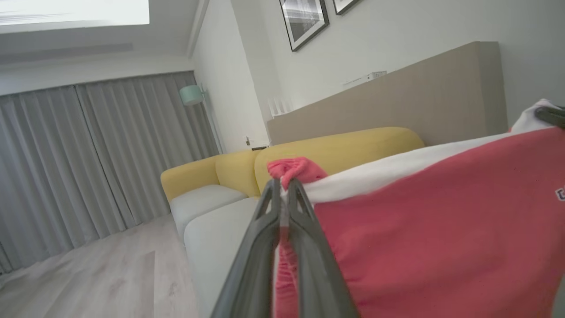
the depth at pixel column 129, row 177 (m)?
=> 3.004 m
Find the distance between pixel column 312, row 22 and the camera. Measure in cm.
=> 146.9 cm
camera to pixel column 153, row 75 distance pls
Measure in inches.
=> 122.3 in
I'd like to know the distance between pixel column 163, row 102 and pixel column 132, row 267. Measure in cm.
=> 240.6 cm
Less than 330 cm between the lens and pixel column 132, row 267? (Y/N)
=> Y
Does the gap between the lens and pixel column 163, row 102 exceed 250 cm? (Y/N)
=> Y
